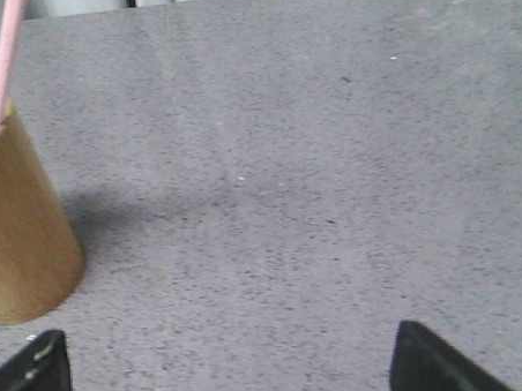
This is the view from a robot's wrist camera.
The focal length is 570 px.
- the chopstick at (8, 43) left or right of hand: Left
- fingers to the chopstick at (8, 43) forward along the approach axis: 170 millimeters
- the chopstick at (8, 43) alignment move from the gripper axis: 104 millimeters left, 52 millimeters up
